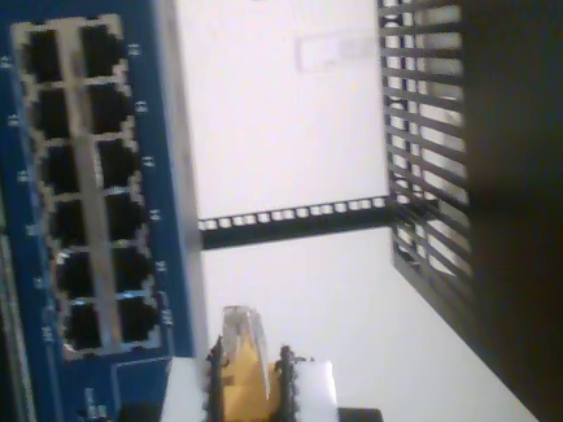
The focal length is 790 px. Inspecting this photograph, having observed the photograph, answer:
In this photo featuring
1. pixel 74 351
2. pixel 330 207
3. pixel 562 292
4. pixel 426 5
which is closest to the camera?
pixel 74 351

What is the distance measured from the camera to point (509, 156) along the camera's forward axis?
39.1cm

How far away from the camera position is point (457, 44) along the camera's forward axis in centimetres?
45.2

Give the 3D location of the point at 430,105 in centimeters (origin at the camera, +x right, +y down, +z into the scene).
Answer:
(9.8, -6.9, 52.3)

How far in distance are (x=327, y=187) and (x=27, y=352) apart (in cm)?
274.8

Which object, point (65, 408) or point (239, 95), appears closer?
point (65, 408)

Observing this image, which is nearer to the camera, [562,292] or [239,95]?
[562,292]

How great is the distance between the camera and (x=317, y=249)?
11.318ft

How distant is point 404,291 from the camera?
4145 millimetres

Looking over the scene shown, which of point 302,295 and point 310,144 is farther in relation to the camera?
point 302,295

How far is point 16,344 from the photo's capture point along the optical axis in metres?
0.203

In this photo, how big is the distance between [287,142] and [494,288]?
2.439m

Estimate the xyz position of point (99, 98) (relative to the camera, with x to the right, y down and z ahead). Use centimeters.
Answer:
(-4.6, -2.9, 20.0)

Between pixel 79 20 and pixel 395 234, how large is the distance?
50.9 cm

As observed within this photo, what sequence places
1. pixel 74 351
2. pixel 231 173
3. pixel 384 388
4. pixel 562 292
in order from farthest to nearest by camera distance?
pixel 384 388 > pixel 231 173 > pixel 562 292 > pixel 74 351

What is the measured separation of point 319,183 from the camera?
293.4cm

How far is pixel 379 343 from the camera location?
167.93 inches

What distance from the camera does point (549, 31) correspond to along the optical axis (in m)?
0.332

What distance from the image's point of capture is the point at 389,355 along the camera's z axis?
4.311 metres

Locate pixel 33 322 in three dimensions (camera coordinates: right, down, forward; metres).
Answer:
(-0.066, 0.030, 0.208)

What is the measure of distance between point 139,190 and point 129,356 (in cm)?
4.6

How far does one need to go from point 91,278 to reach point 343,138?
273.0cm

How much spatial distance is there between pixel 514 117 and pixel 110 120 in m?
0.235
